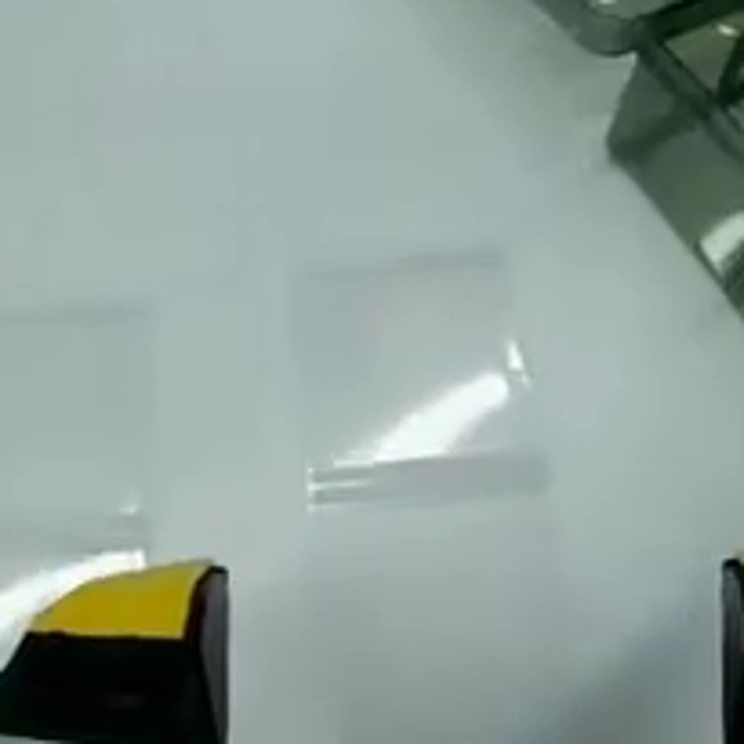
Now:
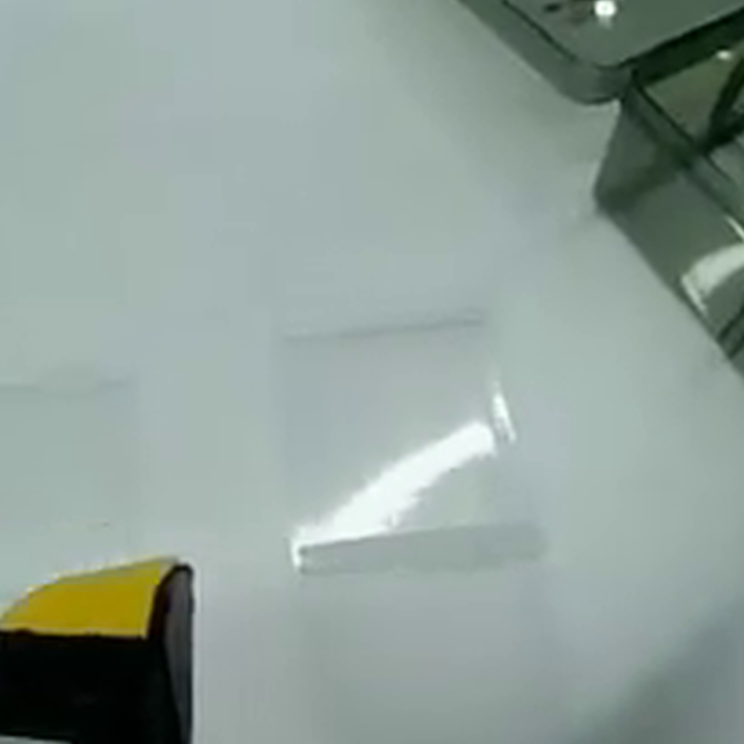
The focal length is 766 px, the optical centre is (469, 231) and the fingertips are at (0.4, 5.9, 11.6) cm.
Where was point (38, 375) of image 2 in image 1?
[53, 313]
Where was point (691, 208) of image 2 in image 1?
[708, 162]
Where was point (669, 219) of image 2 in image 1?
[684, 171]
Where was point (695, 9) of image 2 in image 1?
out of view
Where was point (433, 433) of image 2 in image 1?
[447, 374]
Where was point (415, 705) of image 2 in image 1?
[422, 641]
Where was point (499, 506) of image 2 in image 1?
[508, 440]
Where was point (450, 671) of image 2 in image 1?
[457, 606]
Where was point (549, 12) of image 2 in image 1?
out of view
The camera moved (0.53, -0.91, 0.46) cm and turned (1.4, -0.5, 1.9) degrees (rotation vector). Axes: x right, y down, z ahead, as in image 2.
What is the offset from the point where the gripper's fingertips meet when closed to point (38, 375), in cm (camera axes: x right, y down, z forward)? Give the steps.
Match in image 1: (53, 313)
Lens distortion: too large to triangulate
Depth: about 16.1 cm
Right of the camera: about -10.4 cm
Down from the camera: about 3.5 cm
Offset = (right, down, depth) - fingertips = (-10.4, 3.5, 16.1) - (0.4, 5.9, 11.6) = (-10.8, -2.4, 4.5) cm
Between the fingers? no
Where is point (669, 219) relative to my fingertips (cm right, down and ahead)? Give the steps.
Match in image 1: (684, 171)
Lens distortion: small
With the camera's turn undone = (684, 171) rotated by (-1.4, 0.5, -1.9) degrees = (689, 182)
Parallax in y = 182 - 219 = -37 px
Pixels from centre = 182 - 231 = -49 px
Depth = (focal length * move down - pixels from centre * move ahead) / parallax = (766 * (-0.91) - (-49) * 0.46) / (-37) = (-697.06 - (-22.54)) / (-37) = -674.52 / (-37) = 18.2 cm
Right of the camera = (x - centre x) * depth / focal length = (669 - 469) * 18.2 / 766 = 4.8 cm
Down from the camera = (y - centre y) * depth / focal length = (219 - 231) * 18.2 / 766 = -0.3 cm
Offset = (right, down, depth) - fingertips = (4.8, -0.3, 18.2) - (0.4, 5.9, 11.6) = (4.4, -6.2, 6.6) cm
Between the fingers? no
